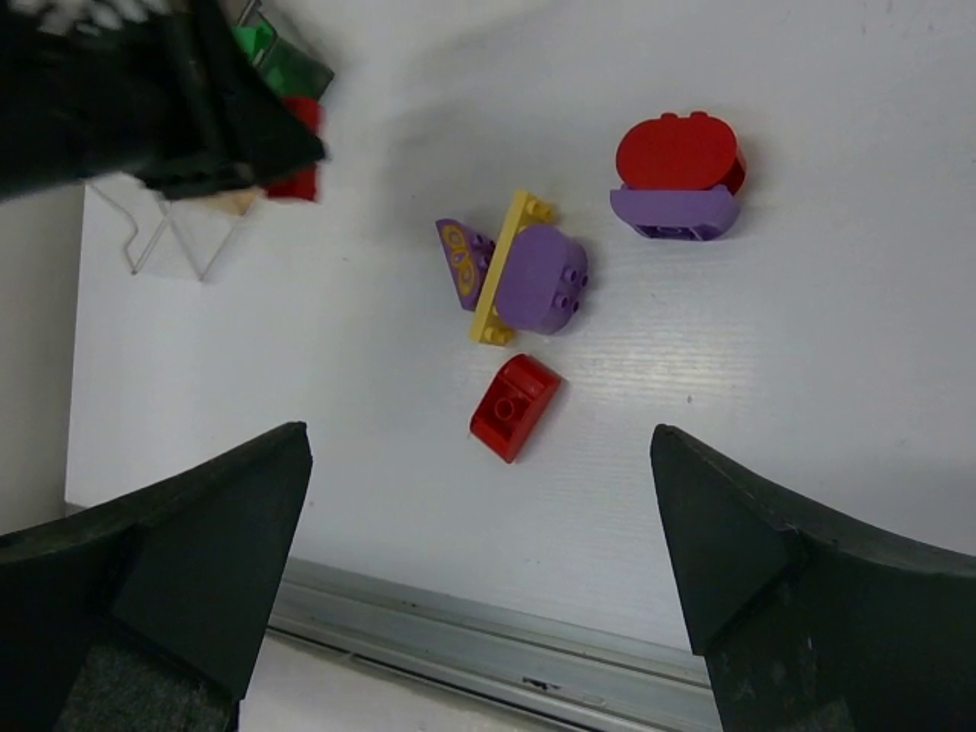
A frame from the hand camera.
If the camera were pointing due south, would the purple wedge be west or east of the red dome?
east
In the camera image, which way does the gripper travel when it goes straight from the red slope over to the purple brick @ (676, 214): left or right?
right
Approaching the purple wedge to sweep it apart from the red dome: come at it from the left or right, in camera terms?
right
